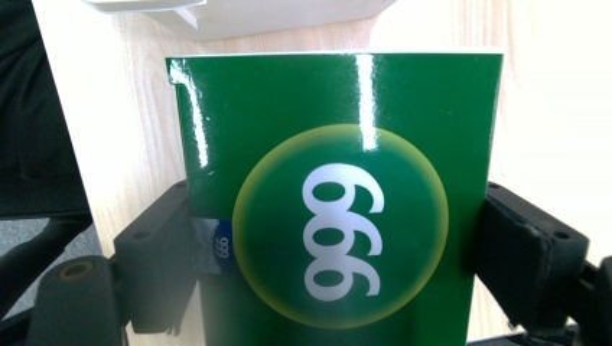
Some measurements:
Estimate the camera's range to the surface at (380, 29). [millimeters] 240
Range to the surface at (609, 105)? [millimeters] 264
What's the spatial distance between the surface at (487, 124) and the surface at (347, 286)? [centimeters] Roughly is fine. 5
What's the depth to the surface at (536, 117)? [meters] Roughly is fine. 0.26
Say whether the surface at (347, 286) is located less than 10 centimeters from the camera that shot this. Yes
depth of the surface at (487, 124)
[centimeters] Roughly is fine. 7
